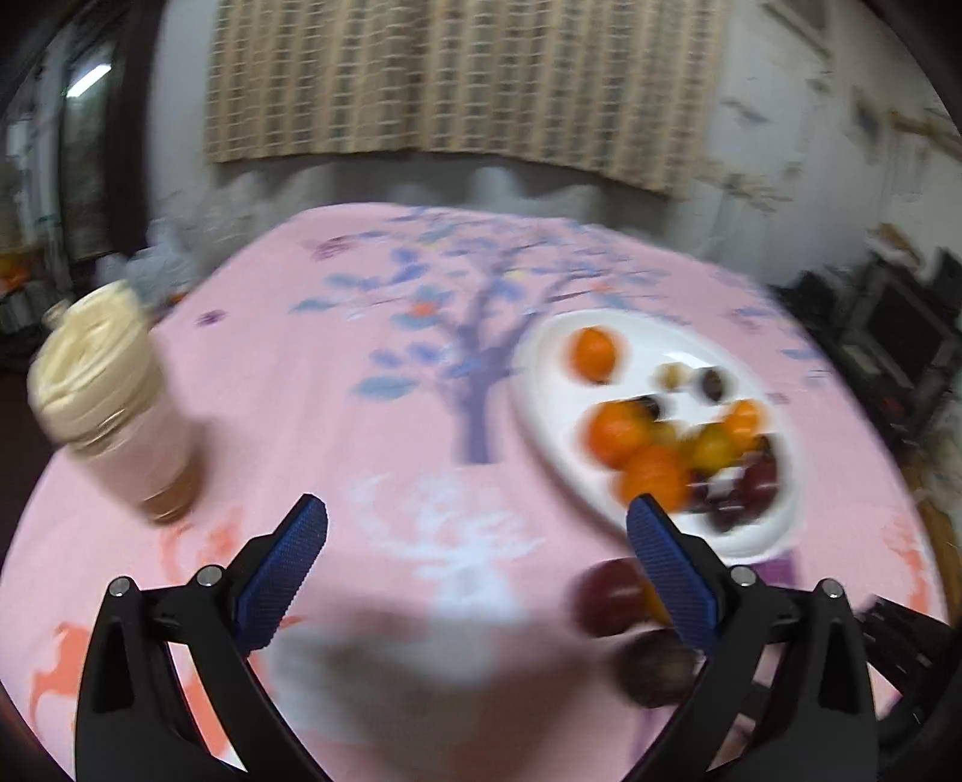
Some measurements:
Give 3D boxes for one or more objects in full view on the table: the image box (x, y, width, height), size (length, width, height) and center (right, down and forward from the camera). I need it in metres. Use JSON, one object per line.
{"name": "dark brown round fruit", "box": [688, 469, 23, 44], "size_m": [0.023, 0.015, 0.031], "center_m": [0.131, 0.068, 0.199]}

